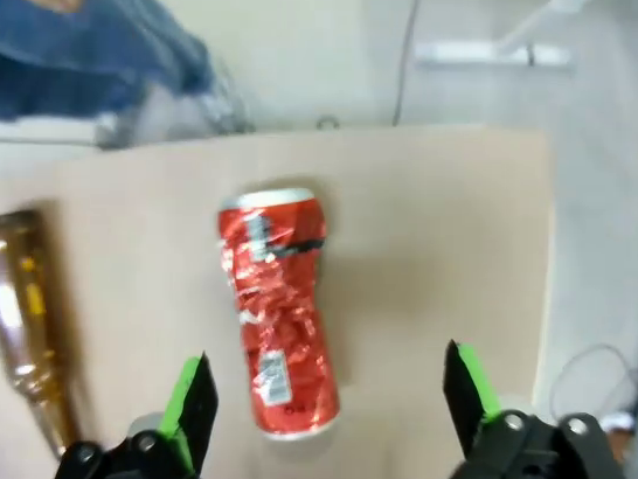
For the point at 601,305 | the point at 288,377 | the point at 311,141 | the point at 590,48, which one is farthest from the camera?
the point at 601,305

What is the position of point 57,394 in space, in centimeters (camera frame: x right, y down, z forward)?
(-17.3, 10.0, 23.2)

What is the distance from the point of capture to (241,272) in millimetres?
201

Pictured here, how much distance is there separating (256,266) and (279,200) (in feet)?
0.109

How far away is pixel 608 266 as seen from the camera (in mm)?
1078

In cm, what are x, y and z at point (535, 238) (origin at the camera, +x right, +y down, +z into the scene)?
(13.4, -0.2, 24.2)

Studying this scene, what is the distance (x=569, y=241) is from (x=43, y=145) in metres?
1.525

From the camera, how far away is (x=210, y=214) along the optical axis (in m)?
0.248

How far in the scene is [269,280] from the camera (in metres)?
0.203

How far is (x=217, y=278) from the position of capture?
0.252 metres

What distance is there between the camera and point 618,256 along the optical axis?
107.2 centimetres

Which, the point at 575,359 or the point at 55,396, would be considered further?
the point at 575,359

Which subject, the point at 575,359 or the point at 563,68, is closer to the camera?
the point at 563,68

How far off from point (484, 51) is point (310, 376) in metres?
1.084

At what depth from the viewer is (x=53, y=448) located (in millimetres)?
235

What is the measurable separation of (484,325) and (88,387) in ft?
0.913

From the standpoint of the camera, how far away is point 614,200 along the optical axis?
3.444ft

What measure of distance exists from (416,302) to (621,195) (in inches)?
46.15

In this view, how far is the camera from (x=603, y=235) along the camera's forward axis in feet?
3.498

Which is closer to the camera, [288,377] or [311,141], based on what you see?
[288,377]

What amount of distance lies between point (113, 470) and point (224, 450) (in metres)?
0.199

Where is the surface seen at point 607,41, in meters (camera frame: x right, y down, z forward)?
(0.869, -0.612, 0.985)

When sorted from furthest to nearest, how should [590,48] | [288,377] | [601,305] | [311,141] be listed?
1. [601,305]
2. [590,48]
3. [311,141]
4. [288,377]
